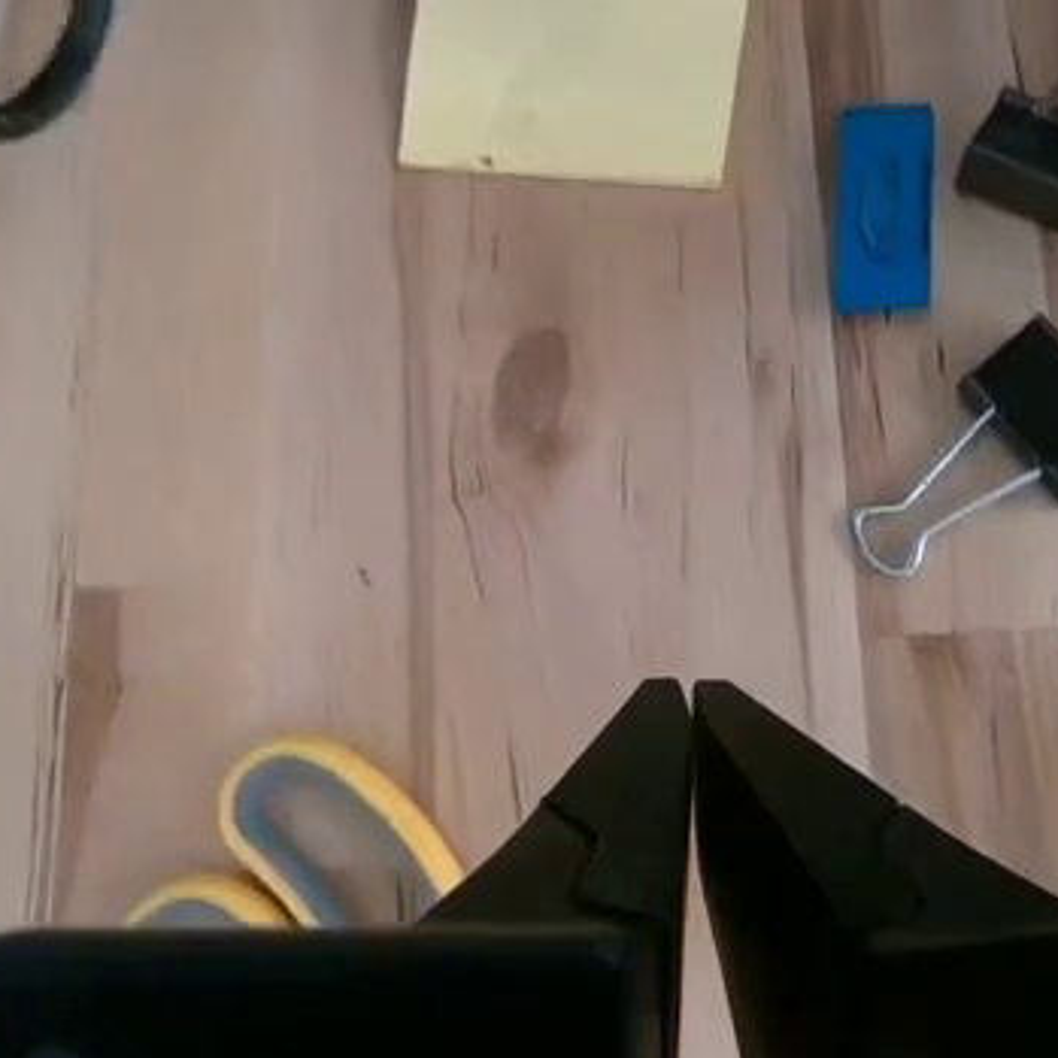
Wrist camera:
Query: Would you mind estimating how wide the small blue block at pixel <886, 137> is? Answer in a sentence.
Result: The real width of the small blue block at pixel <886, 137> is roughly 0.02 metres.
